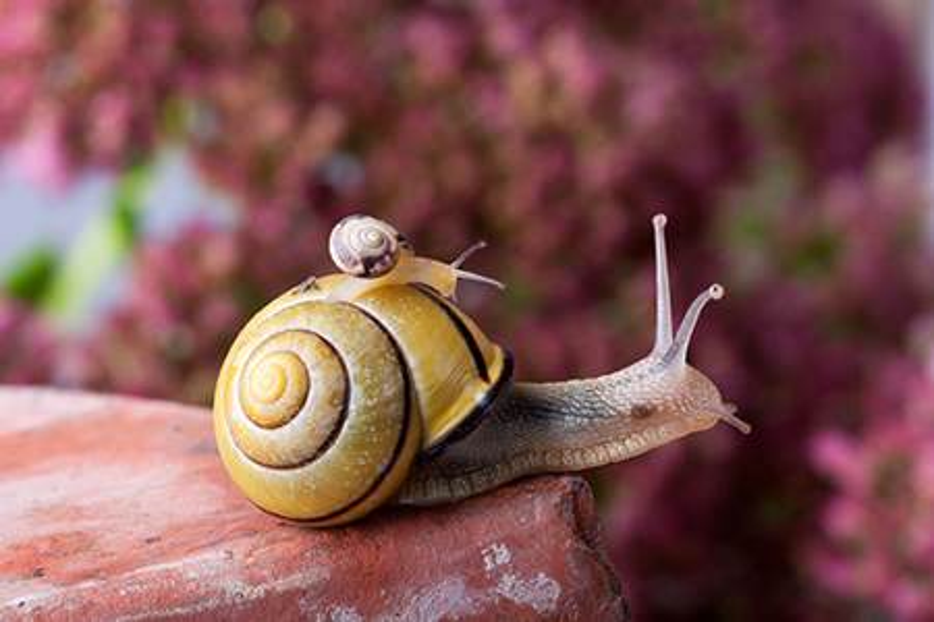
Input: Actual length of the large snail near (426, 390), please.
A. 0.8 inches B. 1.5 inches
Output: B
Input: Quick check: width of the yellow shell near (347, 397)? (in inches)
Output: 0.8 inches
Input: Please tell me the depth of the yellow shell near (347, 397) as seen from the camera.
A. 1.6 inches B. 0.8 inches C. 7.5 inches D. 3.5 inches
Output: C
Input: What would you say the width of the large snail near (426, 390) is?
A. 0.8 inches B. 1.5 inches C. 2.8 inches D. 0.4 inches
Output: A
